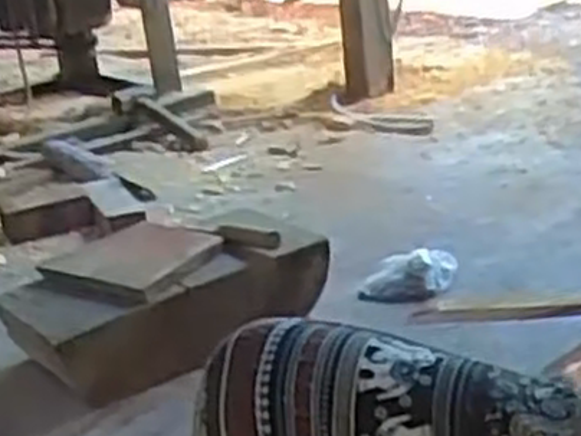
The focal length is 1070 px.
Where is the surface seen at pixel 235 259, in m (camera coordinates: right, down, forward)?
(-0.081, 0.062, 1.584)

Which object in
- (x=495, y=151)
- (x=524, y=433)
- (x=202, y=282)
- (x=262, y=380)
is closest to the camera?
(x=524, y=433)

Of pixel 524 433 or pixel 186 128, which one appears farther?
pixel 186 128

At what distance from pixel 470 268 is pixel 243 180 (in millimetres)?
754

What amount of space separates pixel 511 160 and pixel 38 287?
1.181m

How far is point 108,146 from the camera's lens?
274.0 cm

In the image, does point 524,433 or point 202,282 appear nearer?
point 524,433

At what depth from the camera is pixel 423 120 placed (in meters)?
2.709

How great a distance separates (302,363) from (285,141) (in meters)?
2.203

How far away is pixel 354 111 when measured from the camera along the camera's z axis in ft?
9.179

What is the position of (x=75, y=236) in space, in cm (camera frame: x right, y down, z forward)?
(-42.8, 3.8, 215.4)

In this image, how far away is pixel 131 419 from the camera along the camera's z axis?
4.780 feet

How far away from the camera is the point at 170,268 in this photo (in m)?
1.564

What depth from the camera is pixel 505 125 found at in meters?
2.571

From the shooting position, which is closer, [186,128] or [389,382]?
[389,382]

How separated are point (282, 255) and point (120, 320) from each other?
0.268 m

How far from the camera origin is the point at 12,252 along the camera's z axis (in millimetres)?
2123

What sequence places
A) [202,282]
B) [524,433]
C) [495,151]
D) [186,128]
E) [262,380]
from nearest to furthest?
[524,433], [262,380], [202,282], [495,151], [186,128]

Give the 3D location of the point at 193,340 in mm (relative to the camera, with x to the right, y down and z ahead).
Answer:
(-139, 176, 1538)

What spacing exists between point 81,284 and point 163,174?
915 mm

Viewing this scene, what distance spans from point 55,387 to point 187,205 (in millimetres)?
807

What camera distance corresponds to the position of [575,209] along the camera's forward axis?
2.051 meters

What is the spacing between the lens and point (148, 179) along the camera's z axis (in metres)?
2.448
